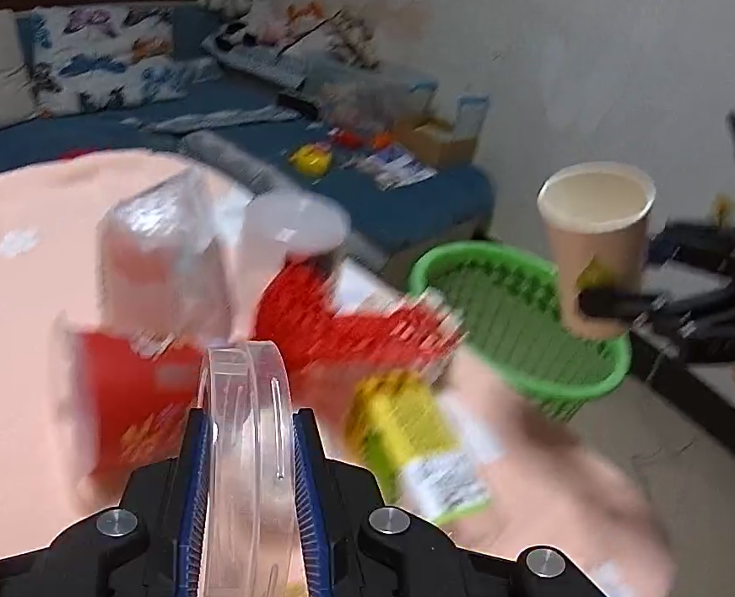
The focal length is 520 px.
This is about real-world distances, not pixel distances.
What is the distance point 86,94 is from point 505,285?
64.24 inches

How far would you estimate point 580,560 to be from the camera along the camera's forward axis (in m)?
0.279

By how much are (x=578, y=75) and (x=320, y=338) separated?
1.570 m

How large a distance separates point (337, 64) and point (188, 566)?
6.066 ft

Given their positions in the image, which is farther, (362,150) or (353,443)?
(362,150)

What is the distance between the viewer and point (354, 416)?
293 millimetres

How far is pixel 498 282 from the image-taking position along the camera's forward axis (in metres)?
0.681

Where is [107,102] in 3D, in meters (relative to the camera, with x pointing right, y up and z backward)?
(-0.907, 0.722, -1.611)

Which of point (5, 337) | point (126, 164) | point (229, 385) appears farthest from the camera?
point (126, 164)

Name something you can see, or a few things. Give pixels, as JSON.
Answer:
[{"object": "clear lid", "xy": [246, 479]}]

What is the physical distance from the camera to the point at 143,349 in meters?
0.236

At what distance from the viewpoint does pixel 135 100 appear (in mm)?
1685

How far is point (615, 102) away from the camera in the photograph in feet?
4.636

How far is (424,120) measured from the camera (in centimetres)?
177.1

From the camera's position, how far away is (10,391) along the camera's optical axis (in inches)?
10.52

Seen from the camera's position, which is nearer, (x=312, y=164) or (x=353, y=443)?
(x=353, y=443)

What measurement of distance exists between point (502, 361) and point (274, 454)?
65.7 centimetres

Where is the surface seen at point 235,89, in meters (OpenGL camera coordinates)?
(-0.521, 0.881, -2.010)
